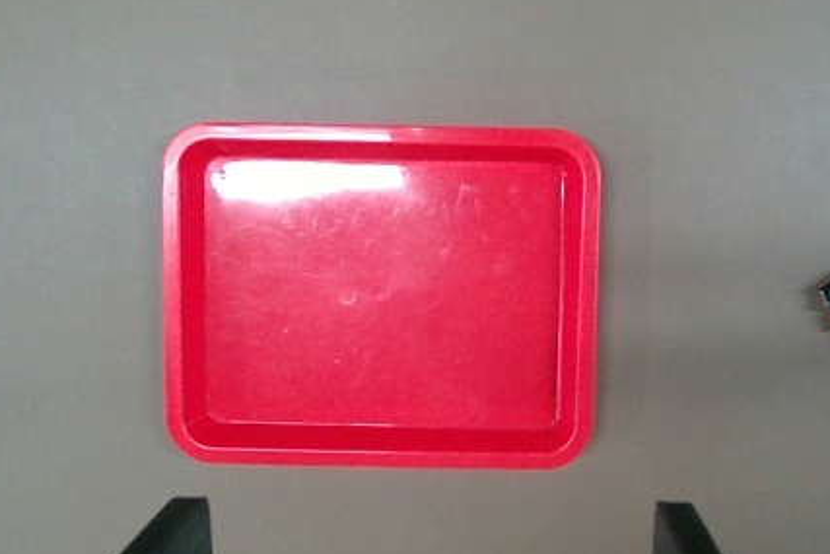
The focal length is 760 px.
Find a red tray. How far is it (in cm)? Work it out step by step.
Position in the image: (381, 288)
Edges: (164, 292), (595, 299)
Apparent size = √((595 − 164)² + (299 − 292)²) = 431 px
Real size ≈ 33.2 cm
Depth = focal length × real size ÷ apparent size = 760 × 33.2 ÷ 431 = 58.5 cm
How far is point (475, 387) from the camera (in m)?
0.614
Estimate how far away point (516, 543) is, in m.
0.627
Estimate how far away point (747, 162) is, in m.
0.605
